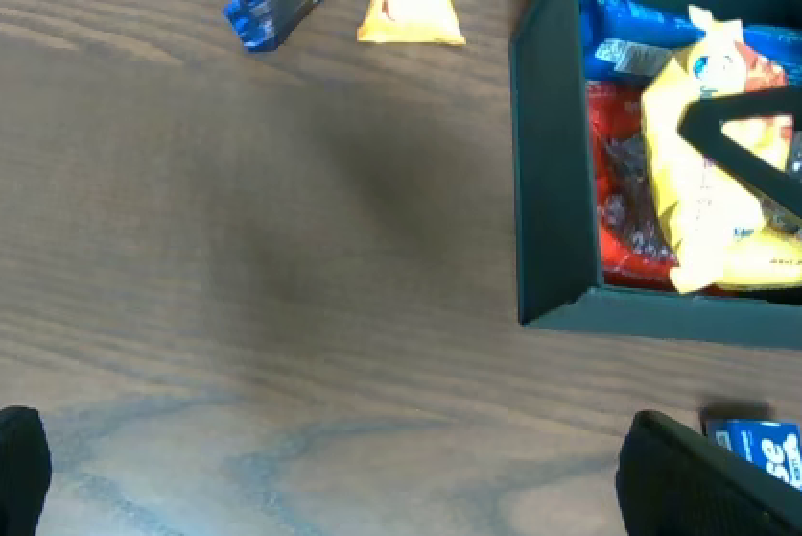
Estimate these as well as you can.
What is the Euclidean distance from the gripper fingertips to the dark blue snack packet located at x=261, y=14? Approx. 0.303 metres
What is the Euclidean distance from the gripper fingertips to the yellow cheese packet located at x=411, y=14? Approx. 0.315 metres
